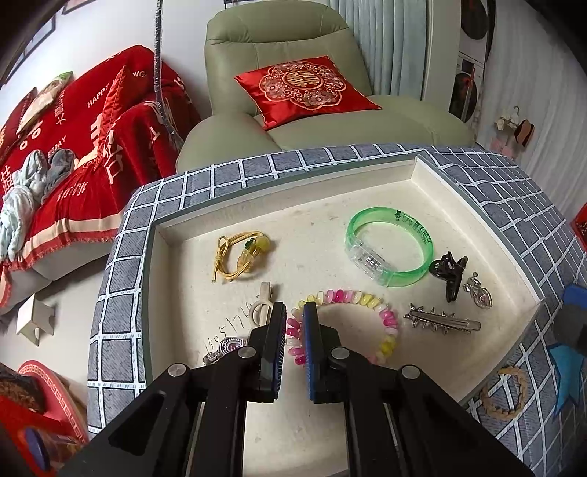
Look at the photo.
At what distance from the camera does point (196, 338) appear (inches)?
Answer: 5.5 in
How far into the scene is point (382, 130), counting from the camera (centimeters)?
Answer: 53.9 cm
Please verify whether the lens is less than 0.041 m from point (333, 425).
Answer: no
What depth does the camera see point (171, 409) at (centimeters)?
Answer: 4.7 cm
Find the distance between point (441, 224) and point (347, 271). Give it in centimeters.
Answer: 12.0 cm
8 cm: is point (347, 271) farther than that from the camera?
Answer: yes
